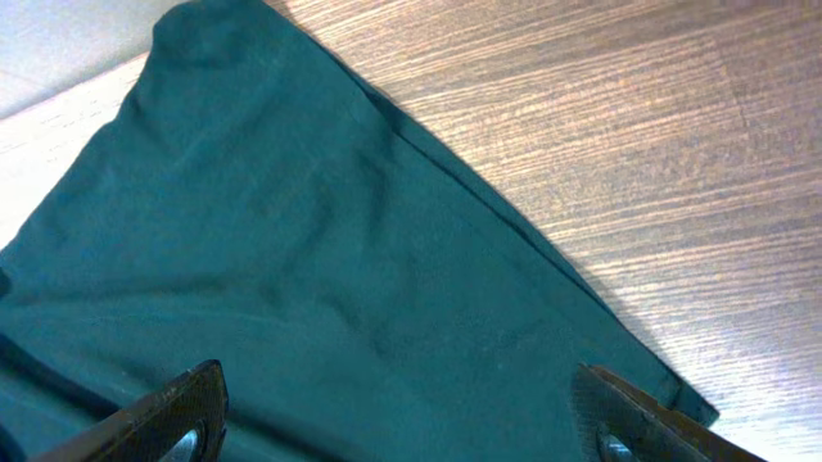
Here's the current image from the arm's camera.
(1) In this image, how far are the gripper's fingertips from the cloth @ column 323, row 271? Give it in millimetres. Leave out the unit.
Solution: 194
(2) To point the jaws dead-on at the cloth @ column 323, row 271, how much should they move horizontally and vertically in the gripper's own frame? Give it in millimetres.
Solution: 58 to the left, 71 down
